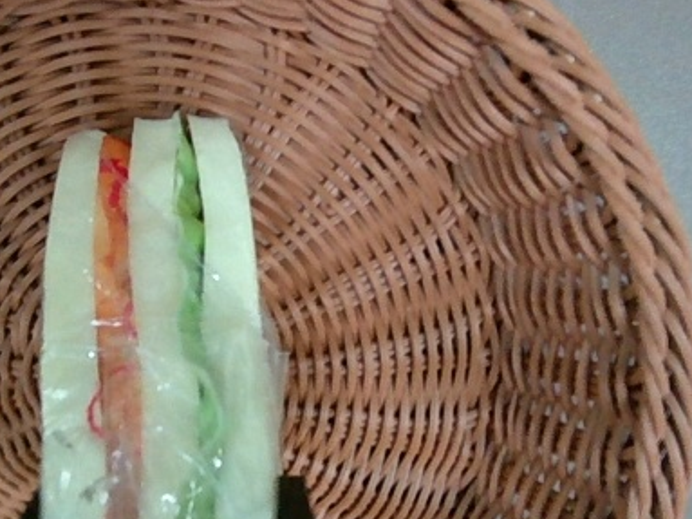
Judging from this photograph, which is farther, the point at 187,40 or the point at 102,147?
the point at 187,40

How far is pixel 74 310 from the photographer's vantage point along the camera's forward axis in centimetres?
14.1

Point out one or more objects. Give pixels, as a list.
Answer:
- clear-wrapped triangular sandwich [161, 387]

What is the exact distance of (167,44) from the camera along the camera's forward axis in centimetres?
19.4

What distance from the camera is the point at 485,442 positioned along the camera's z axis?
0.745 ft

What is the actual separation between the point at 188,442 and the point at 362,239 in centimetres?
9.5

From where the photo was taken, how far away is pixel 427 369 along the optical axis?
22.4cm

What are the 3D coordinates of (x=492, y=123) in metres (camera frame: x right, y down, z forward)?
(0.038, -0.036, 0.189)

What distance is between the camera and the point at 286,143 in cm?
20.6

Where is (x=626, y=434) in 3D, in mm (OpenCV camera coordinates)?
(73, 46, 196)

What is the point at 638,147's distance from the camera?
0.582 ft

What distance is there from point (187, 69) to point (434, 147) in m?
0.075

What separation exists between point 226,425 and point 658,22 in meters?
0.171

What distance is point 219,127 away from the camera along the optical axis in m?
0.167

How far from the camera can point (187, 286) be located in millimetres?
147

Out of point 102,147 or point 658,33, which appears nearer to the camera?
point 102,147

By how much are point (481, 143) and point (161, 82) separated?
0.304 ft

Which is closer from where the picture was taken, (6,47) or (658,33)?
(6,47)
